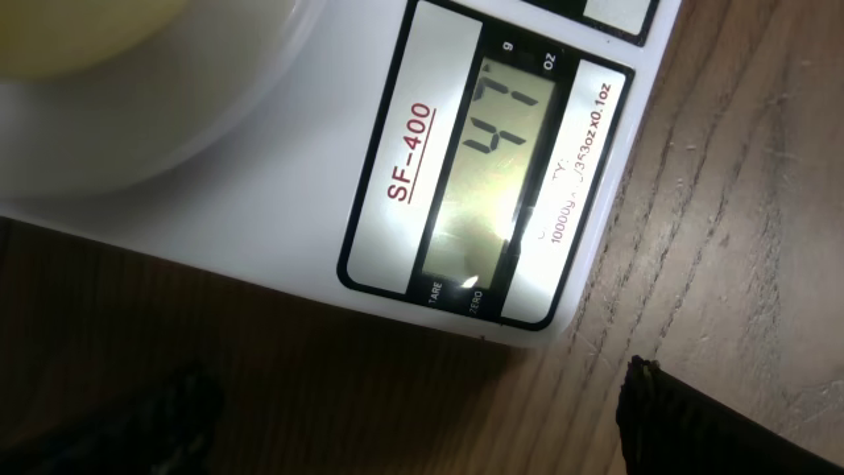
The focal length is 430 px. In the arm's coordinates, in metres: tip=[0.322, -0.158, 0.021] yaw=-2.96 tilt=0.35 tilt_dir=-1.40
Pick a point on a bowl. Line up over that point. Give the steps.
Bowl: pixel (92, 41)
Spot straight below the gripper: (421, 341)
Error right in the picture ≈ -0.060 m
Error up in the picture ≈ 0.070 m
Picture right, in the arm's axes = (cos(yaw), sin(yaw)) = (cos(-2.96), sin(-2.96)) = (-0.984, -0.181)
Picture up, in the arm's axes = (-sin(yaw), cos(yaw)) = (0.181, -0.984)
Move = error right × picture right + error up × picture up = -0.060 × (-0.984, -0.181) + 0.070 × (0.181, -0.984) = (0.072, -0.058) m
Goal = tip + move = (0.322, -0.158) + (0.072, -0.058) = (0.394, -0.216) m
Length of the move = √(0.072² + (-0.058)²) = 0.092 m
Already lined up (within 0.02 m)? 0.092 ≥ 0.02, so no
